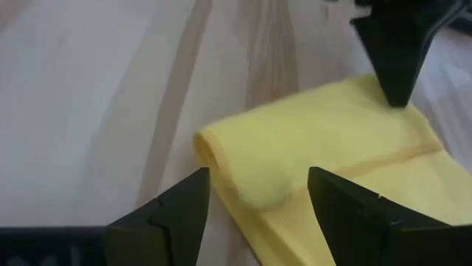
Where does the yellow towel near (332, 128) sit, left or right, with respect to the gripper? -> Right.
By how much should the gripper move forward to bring its tips level with the yellow towel, in m? A rough figure will do. -> Approximately 0.05 m.
